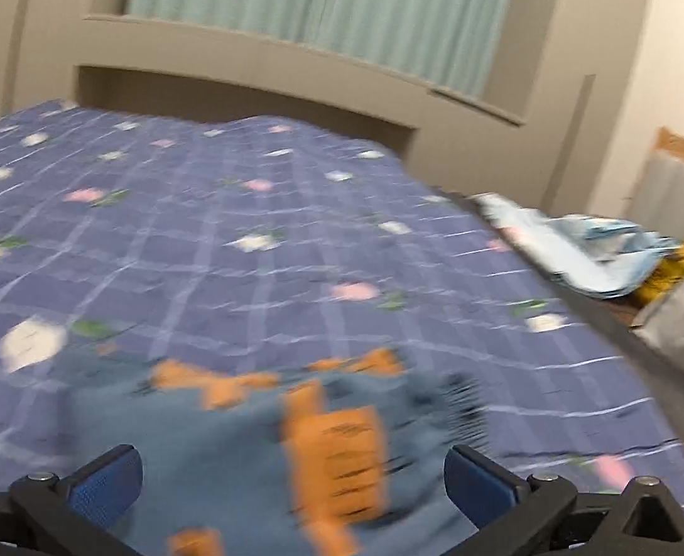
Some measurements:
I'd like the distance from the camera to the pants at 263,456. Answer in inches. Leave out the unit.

7.4

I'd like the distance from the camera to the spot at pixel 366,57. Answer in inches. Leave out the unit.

83.7

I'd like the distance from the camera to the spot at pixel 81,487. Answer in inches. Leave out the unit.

3.5

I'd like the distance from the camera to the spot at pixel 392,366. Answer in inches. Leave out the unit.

11.9

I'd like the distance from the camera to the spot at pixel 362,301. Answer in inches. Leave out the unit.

16.8

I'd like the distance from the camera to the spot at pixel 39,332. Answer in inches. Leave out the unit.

10.6

